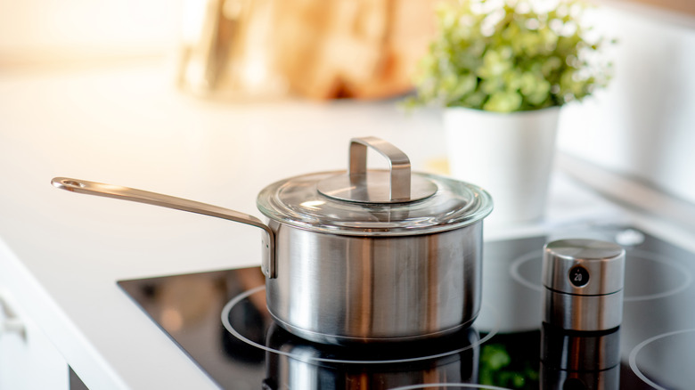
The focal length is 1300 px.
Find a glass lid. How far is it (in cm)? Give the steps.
Position in the image: (375, 198)
Edge pixels: (257, 198), (491, 199)
Span in pixels = √((491 − 257)² + (199 − 198)²) = 234 px
Actual span ≈ 16.2 cm
Distance from the camera = focal length × actual span / span in pixels = 1300 × 16.2 / 234 = 90.0 cm
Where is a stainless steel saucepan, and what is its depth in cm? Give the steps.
Position in the image: (359, 247)
Edge pixels: (53, 180), (480, 269)
Span in pixels = √((480 − 53)² + (269 − 180)²) = 436 px
Actual span ≈ 29.9 cm
Distance from the camera = focal length × actual span / span in pixels = 1300 × 29.9 / 436 = 89.2 cm
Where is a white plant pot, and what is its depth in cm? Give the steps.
Position in the image: (504, 158)
Edge pixels: (463, 108), (544, 209)
Span in pixels = √((544 − 463)² + (209 − 108)²) = 129 px
Actual span ≈ 12.2 cm
Distance from the camera = focal length × actual span / span in pixels = 1300 × 12.2 / 129 = 122.9 cm
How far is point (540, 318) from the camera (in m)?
0.98
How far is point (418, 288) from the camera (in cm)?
87.8
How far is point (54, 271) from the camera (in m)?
1.06
